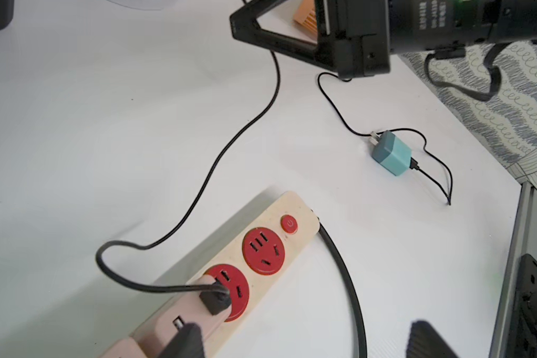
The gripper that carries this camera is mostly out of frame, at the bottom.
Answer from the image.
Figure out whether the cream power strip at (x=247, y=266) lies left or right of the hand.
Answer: left
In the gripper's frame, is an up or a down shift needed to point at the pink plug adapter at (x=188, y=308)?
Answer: down
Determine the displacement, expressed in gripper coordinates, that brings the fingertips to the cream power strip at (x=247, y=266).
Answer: 4.4 cm to the left, 10.6 cm down, 13.2 cm forward
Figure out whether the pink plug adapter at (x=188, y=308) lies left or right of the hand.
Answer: left
